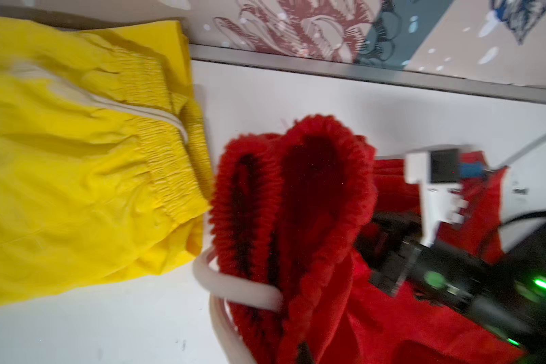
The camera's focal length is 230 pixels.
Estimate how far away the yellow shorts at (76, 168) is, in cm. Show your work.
True span ≈ 28.2 cm
Edges: (51, 28), (98, 283)
Span in the image = √((98 - 51)² + (283 - 28)²) = 259 px
Depth = focal length × true span / span in the image = 230 × 28.2 / 259 = 25.0 cm
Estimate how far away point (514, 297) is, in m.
0.178
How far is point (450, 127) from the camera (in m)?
0.357
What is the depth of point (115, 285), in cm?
28.7
